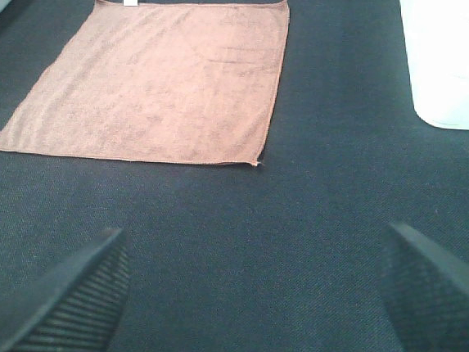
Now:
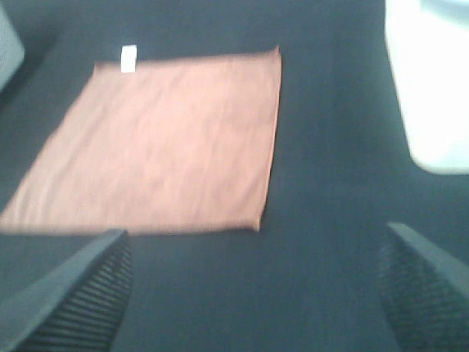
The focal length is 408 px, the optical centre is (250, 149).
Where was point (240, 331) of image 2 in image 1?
[232, 260]
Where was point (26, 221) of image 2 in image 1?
[20, 147]
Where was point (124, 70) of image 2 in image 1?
[125, 8]
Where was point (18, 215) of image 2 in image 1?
[12, 141]
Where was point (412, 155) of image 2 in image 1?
[415, 109]
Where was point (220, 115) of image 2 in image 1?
[223, 59]
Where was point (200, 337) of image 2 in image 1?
[191, 264]
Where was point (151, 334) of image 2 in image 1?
[143, 258]
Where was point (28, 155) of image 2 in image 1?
[23, 83]
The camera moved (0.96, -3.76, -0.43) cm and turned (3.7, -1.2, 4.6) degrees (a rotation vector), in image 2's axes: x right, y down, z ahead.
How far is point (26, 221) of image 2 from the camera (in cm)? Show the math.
Same point in image 1: (20, 147)
Lens distortion: small
Corrected for the turn = (20, 147) rotated by (-3.7, 1.2, -4.6) degrees = (32, 191)
Disparity in y = 191 - 221 = -30 px
Pixels from centre = 191 - 149 = 42 px
Depth = (focal length × move down - pixels from centre × move ahead) / disparity = (408 × (-3.76) - 42 × (-0.43)) / (-30) = (-1534.08 - (-18.06)) / (-30) = -1516.02 / (-30) = 50.5 cm
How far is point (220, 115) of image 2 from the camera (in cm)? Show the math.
Same point in image 1: (223, 59)
Lens distortion: small
Corrected for the turn = (223, 59) rotated by (-3.7, 1.2, -4.6) degrees = (226, 88)
Disparity in y = 88 - 115 = -27 px
Pixels from centre = 88 - 149 = -61 px
Depth = (focal length × move down - pixels from centre × move ahead) / disparity = (408 × (-3.76) - (-61) × (-0.43)) / (-27) = (-1534.08 - 26.23) / (-27) = -1560.31 / (-27) = 57.8 cm
